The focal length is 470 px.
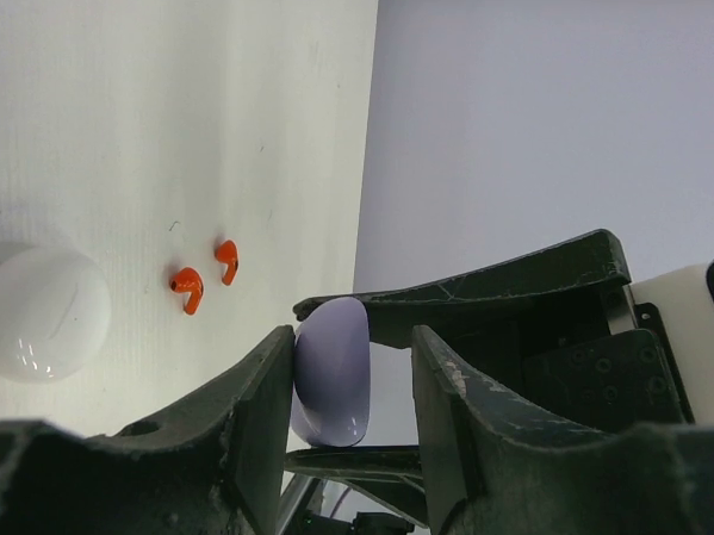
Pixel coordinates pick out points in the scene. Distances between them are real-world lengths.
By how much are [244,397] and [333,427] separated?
6.2cm

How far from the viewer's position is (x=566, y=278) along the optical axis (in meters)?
0.168

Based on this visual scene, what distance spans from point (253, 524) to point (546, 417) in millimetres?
55

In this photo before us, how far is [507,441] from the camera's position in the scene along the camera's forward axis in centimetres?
6.1

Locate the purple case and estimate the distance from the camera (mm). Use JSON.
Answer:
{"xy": [330, 374], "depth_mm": 140}

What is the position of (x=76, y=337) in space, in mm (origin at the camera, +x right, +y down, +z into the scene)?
(-101, 25, 166)

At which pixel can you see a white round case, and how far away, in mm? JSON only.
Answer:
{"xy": [38, 311], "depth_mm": 153}

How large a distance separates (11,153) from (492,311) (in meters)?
0.180

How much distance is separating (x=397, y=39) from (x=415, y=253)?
0.347 meters

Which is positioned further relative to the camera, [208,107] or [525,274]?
[208,107]

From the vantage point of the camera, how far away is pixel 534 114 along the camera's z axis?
2.362 feet

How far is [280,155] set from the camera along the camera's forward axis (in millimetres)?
393

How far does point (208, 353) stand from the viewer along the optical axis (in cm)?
30.9

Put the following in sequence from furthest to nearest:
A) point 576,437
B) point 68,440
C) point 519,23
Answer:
point 519,23
point 576,437
point 68,440

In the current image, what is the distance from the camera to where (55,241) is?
0.178 metres

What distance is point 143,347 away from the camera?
0.784 ft

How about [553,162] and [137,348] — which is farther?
[553,162]

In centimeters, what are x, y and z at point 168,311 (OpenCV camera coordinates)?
(-10.4, 2.4, 25.7)

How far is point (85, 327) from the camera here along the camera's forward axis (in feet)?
0.559
